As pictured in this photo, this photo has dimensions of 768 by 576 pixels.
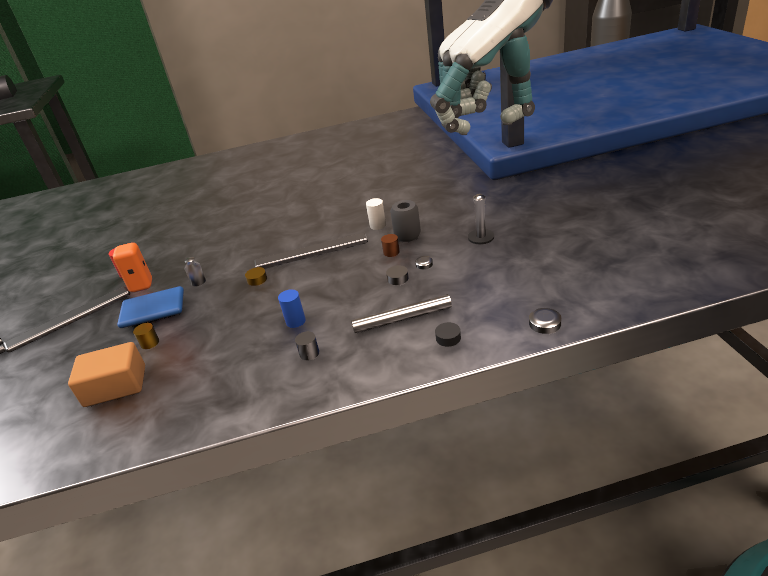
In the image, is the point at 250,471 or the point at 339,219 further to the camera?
the point at 250,471

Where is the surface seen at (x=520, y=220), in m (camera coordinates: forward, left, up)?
(1.003, -0.238, 0.118)

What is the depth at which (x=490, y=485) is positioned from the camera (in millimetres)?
1556

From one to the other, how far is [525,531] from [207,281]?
74.8 cm

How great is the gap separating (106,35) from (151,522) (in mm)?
2516

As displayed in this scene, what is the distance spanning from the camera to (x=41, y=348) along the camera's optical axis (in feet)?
2.941

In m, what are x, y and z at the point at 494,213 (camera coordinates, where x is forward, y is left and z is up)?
(1.035, -0.199, 0.134)

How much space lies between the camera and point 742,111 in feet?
3.873

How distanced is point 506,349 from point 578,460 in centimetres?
99.2

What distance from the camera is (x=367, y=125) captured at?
148.7 centimetres

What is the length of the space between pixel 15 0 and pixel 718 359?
11.235 ft

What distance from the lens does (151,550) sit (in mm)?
1541

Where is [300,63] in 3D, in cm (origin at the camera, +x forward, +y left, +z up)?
(351.7, 51.0, 137.1)

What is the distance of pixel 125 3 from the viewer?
9.585 feet

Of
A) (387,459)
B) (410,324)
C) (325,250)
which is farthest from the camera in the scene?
(387,459)

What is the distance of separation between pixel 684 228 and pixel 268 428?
0.705m

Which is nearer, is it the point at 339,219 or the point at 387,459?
the point at 339,219

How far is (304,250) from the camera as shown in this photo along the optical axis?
1.004 m

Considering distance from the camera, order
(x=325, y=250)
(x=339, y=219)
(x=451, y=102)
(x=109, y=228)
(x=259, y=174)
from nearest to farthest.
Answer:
(x=451, y=102)
(x=325, y=250)
(x=339, y=219)
(x=109, y=228)
(x=259, y=174)

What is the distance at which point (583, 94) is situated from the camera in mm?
1310

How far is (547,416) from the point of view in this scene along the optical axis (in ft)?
5.629

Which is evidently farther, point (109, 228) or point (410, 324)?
point (109, 228)

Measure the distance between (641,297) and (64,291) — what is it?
3.127 ft
